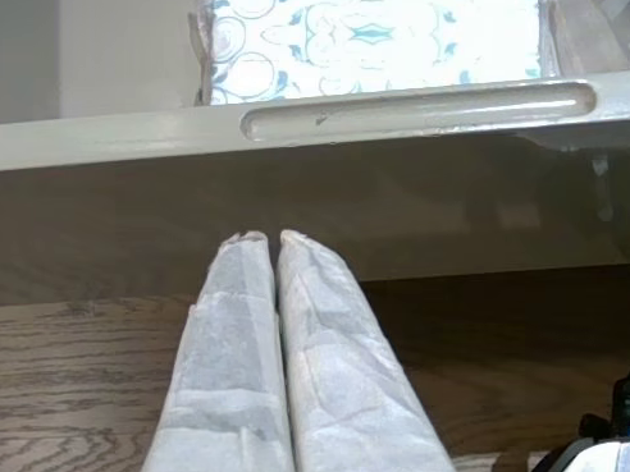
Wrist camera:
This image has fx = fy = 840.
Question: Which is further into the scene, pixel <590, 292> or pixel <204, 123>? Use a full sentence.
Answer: In terms of distance to the camera, between pixel <590, 292> and pixel <204, 123> the larger belongs to pixel <590, 292>.

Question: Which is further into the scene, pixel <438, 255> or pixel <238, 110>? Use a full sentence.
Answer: In terms of distance to the camera, between pixel <438, 255> and pixel <238, 110> the larger belongs to pixel <438, 255>.

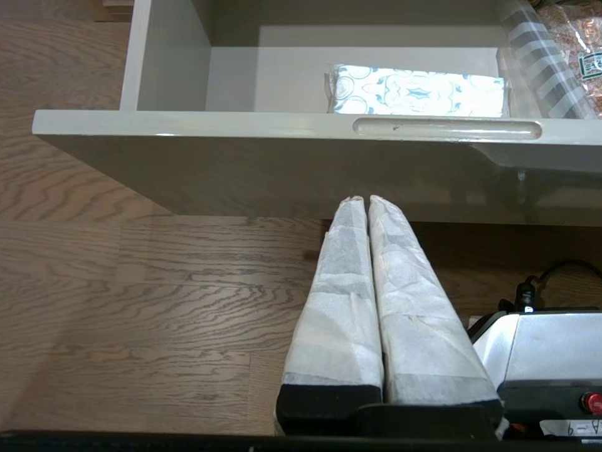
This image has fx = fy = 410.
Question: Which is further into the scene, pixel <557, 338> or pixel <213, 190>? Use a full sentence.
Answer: In terms of distance to the camera, between pixel <557, 338> and pixel <213, 190> the larger belongs to pixel <557, 338>.

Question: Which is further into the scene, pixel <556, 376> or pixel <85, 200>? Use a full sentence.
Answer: In terms of distance to the camera, between pixel <556, 376> and pixel <85, 200> the larger belongs to pixel <85, 200>.

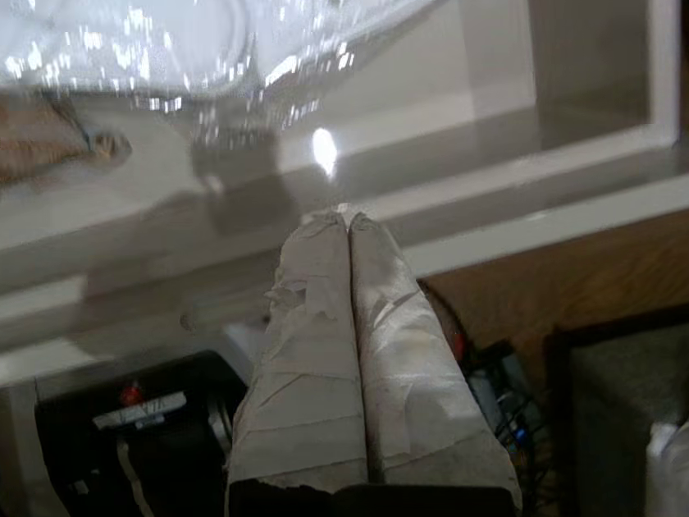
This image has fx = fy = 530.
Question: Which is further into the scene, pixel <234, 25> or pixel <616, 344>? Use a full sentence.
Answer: In terms of distance to the camera, between pixel <234, 25> and pixel <616, 344> the larger belongs to pixel <616, 344>.

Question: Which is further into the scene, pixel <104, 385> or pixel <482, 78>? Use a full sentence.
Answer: In terms of distance to the camera, between pixel <104, 385> and pixel <482, 78> the larger belongs to pixel <104, 385>.

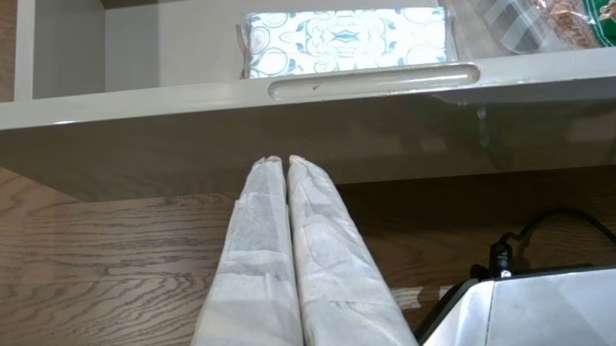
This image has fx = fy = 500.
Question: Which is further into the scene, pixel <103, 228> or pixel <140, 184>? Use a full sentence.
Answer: In terms of distance to the camera, between pixel <103, 228> and pixel <140, 184> the larger belongs to pixel <103, 228>.

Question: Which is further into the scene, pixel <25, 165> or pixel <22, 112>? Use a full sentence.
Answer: In terms of distance to the camera, between pixel <25, 165> and pixel <22, 112> the larger belongs to pixel <25, 165>.

